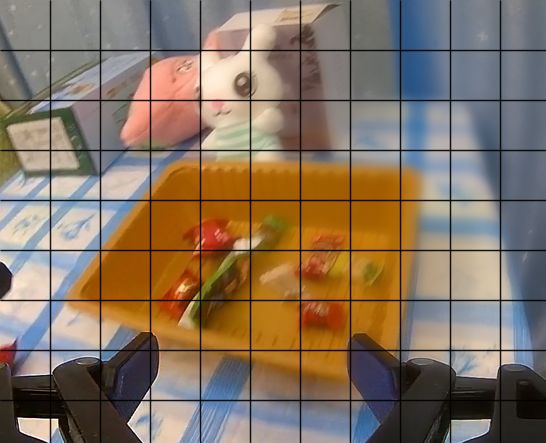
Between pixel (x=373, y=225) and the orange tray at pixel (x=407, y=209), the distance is 7 centimetres.
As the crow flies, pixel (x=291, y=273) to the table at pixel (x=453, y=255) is 16 centimetres.
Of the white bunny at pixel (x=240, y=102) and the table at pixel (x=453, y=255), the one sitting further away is the white bunny.
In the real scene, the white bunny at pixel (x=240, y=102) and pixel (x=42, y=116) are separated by 36 centimetres, point to point.
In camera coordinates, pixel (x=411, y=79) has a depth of 67 centimetres.
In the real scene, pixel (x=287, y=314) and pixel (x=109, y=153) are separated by 45 centimetres, point to point.
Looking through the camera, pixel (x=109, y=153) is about 66 centimetres away.
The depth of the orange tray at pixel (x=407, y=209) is 34 centimetres.
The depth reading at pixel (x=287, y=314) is 36 centimetres.
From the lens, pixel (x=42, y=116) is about 60 centimetres away.
